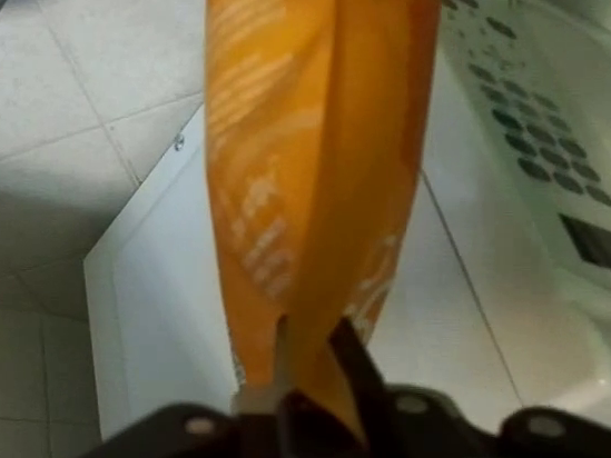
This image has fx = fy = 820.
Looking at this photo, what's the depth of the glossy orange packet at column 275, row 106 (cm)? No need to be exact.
15 cm.
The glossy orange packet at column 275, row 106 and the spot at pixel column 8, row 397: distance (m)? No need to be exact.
0.46 m.
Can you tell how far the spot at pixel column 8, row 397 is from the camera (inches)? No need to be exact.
21 in.
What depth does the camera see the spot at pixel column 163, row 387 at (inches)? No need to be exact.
16 in.
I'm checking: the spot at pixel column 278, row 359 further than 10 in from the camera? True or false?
False.
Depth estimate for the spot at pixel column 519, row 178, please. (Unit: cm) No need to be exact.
29 cm.
